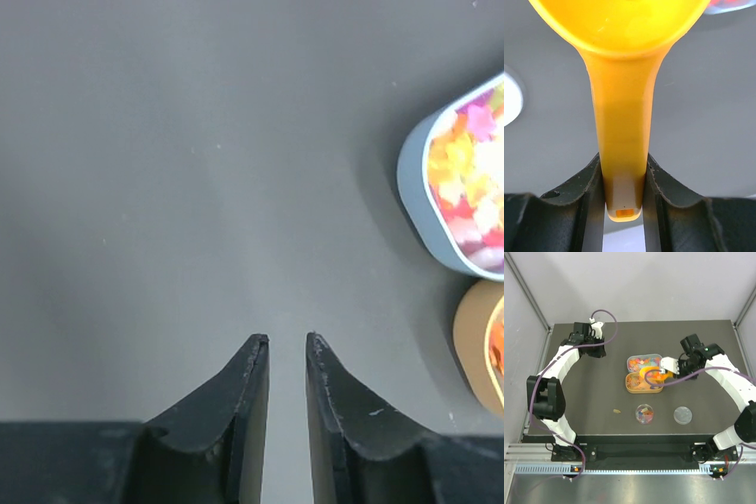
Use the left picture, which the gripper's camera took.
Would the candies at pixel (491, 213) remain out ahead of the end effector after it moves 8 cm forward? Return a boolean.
true
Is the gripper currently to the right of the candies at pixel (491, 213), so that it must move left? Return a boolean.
false
